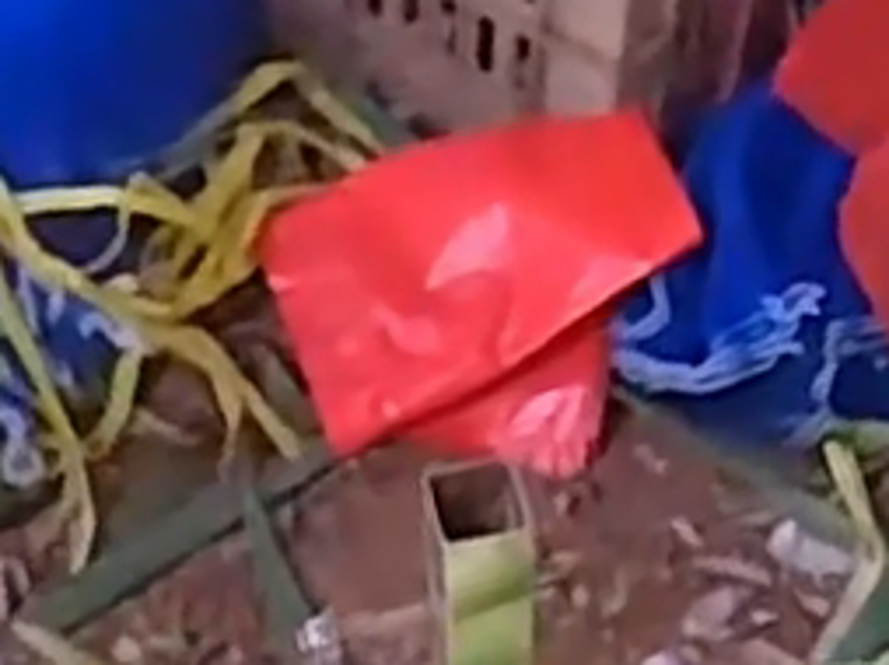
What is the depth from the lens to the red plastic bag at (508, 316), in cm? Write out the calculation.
Edge pixels: (262, 246), (699, 243)
Physical size parallel to the image plane ≈ 23.0 cm
Size in the image = √((699 - 262)² + (246 - 243)²) = 437 px
Focal length ≈ 2100 px
Depth = focal length · physical size / size in the image = 2100 · 23.0 / 437 = 110.5 cm
